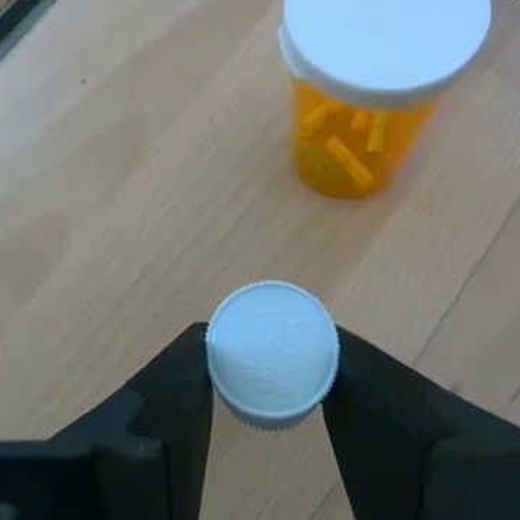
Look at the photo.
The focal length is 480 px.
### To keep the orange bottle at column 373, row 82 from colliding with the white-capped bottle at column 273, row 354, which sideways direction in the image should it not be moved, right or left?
left

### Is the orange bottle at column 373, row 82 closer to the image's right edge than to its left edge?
yes

